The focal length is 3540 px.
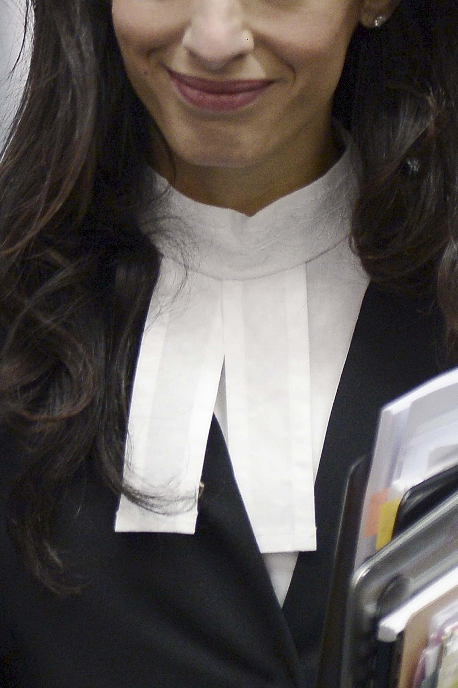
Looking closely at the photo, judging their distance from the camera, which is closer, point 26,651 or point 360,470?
point 360,470

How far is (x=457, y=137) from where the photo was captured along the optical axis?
3.08m

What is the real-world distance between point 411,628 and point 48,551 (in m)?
0.65

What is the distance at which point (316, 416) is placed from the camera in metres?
2.89

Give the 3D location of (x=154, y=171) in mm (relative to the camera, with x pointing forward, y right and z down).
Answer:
(3068, -64, -150)

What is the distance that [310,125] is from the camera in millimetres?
3003

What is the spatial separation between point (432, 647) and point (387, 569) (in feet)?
0.19

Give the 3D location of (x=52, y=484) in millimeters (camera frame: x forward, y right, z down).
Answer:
(2788, -139, 111)

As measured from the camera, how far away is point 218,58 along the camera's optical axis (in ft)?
8.66

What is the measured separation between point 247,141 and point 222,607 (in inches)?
14.4

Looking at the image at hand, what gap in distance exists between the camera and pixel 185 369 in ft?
9.48

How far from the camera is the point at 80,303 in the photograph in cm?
291

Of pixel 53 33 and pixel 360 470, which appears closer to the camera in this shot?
pixel 360 470

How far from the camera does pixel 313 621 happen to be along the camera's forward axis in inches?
110

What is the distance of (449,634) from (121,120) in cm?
94

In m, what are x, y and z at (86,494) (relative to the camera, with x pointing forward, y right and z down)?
(2.81, -0.11, 0.12)

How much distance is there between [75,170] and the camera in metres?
2.93

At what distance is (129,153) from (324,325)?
236 mm

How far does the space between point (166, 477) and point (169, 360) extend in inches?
5.5

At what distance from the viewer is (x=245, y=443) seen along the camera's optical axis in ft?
9.37
